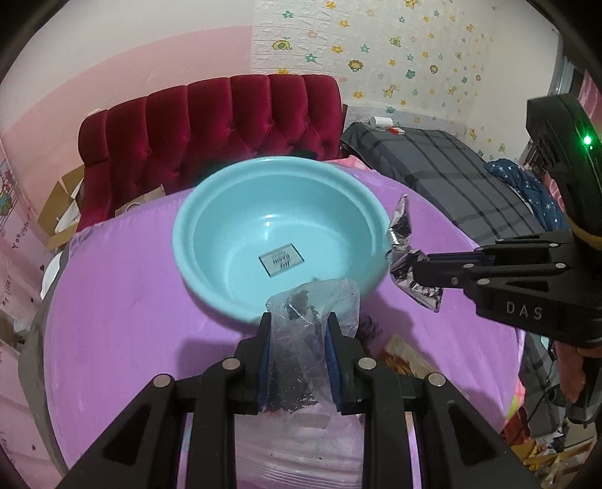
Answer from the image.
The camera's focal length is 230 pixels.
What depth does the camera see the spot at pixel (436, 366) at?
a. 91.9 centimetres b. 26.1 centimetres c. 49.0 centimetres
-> b
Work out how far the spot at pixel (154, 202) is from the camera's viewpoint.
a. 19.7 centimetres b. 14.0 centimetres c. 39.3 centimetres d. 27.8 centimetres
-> c
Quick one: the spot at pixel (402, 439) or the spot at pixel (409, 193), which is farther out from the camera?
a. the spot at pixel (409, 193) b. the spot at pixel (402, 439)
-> a
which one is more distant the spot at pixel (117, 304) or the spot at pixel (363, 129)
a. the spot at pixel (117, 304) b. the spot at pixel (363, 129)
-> b
